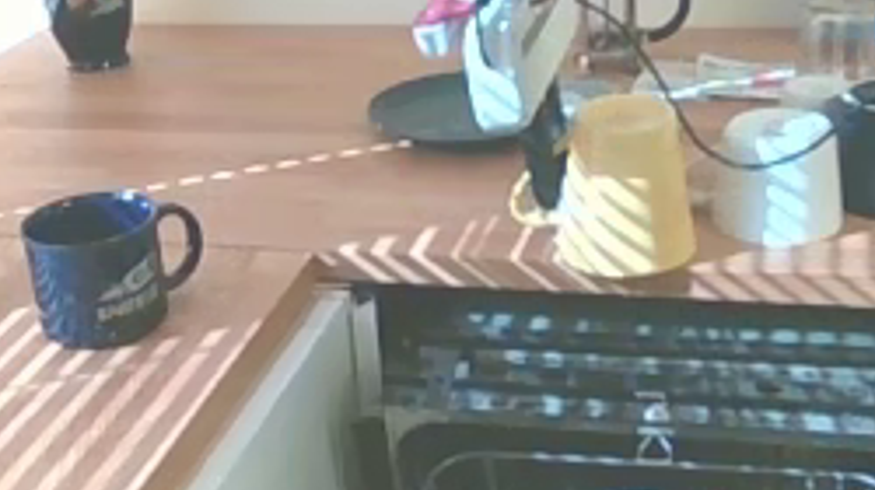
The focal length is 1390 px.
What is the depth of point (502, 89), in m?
0.965
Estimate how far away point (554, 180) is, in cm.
108.5
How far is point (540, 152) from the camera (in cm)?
107.2
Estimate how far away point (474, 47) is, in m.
0.962
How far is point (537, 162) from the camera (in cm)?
107.9
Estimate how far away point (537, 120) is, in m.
1.054
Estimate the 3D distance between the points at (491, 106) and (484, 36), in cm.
5.1
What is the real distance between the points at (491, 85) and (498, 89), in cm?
0.5
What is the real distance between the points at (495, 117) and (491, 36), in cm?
5.8
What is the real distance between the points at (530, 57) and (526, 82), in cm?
2.4
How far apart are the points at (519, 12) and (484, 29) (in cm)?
4.4
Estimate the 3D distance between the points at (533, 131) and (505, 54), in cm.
11.9
